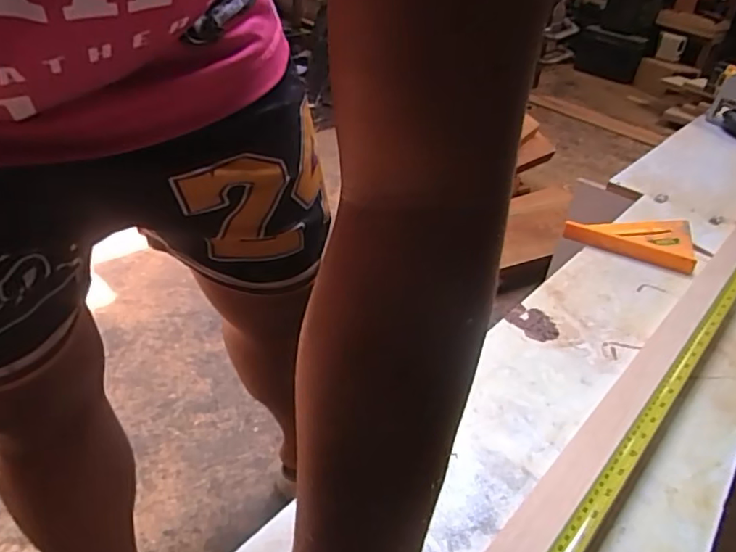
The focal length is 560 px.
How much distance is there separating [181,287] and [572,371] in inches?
45.30

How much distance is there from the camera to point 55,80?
0.304 m

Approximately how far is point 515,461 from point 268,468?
2.288 feet

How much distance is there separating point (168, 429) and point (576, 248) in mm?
824

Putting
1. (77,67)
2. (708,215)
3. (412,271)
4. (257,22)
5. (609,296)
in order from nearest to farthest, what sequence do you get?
(412,271) < (77,67) < (257,22) < (609,296) < (708,215)

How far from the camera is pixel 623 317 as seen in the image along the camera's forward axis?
64.9 centimetres

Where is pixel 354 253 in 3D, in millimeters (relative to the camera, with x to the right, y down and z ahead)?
(-6, -10, 273)

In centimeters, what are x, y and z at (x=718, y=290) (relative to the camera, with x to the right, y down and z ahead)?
(42.6, 1.8, 64.8)

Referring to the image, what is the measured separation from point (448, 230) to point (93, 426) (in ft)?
1.710

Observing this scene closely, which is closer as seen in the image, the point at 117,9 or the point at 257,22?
the point at 117,9

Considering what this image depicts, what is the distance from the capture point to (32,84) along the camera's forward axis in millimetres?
297

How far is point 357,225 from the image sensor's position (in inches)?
10.75

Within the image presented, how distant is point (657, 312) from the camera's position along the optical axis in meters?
0.642

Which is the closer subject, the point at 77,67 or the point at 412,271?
the point at 412,271

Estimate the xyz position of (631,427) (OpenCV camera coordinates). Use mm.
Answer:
(222, 128, 448)

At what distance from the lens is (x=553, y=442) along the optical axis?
47.4cm

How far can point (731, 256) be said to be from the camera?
2.394 feet

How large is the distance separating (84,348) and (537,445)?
0.448m

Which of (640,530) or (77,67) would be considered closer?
(77,67)

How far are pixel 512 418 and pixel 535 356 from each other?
0.102 meters

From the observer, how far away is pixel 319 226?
2.081 feet

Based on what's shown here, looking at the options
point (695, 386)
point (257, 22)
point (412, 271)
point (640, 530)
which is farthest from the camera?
point (695, 386)

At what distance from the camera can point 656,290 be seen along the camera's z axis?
696mm
